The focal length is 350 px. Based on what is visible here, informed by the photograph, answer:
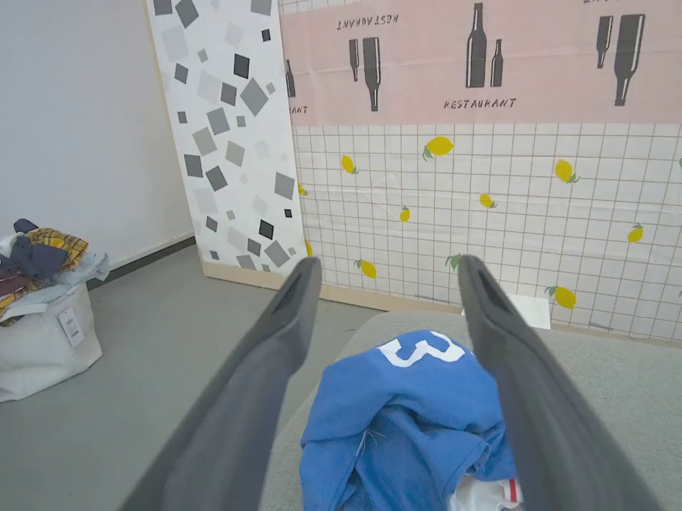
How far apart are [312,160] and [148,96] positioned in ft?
3.383

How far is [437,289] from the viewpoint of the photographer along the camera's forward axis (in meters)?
1.073

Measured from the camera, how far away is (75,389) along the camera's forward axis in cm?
104.5

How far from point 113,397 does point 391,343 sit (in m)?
0.971

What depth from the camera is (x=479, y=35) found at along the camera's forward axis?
29.73 inches

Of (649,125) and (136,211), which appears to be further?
(136,211)

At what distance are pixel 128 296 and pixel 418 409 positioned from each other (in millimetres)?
1581

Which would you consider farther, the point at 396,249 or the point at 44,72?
the point at 44,72

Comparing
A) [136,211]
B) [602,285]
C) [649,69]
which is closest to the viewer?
[649,69]

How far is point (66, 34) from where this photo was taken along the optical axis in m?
1.310

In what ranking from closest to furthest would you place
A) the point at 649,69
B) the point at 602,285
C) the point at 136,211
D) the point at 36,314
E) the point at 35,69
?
the point at 649,69
the point at 602,285
the point at 36,314
the point at 35,69
the point at 136,211

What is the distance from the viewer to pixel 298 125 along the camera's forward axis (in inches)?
41.78

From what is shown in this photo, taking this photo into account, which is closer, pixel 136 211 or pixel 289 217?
pixel 289 217

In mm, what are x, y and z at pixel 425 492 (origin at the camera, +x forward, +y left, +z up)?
(253, -62, -174)

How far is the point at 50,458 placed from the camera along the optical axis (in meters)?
0.841

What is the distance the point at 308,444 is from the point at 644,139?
900 millimetres

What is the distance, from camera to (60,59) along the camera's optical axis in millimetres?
1315

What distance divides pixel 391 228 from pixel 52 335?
3.281ft

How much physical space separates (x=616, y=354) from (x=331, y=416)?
1.228 feet

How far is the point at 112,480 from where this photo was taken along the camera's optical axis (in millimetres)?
773

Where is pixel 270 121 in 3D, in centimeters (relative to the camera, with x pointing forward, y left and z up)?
(109.9, 22.0, 42.2)

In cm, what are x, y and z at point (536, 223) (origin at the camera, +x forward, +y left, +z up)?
(85.9, -51.1, 8.5)

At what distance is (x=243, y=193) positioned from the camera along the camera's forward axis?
4.183 feet
